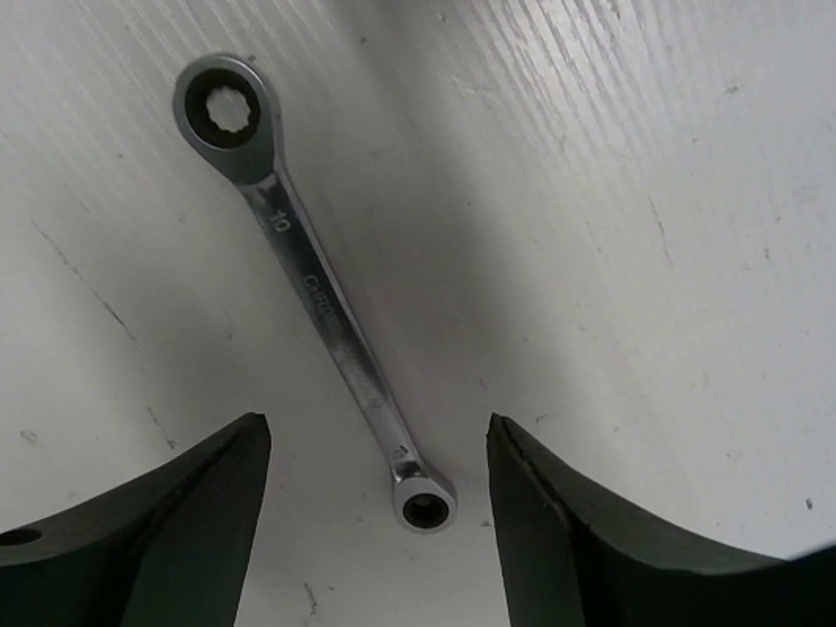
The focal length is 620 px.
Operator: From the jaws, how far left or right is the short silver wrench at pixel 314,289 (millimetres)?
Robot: About 16mm left, I think.
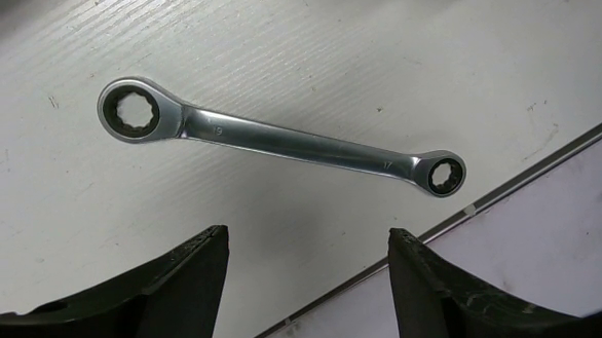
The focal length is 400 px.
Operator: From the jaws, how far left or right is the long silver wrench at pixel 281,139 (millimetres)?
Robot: About 19mm left, I think.
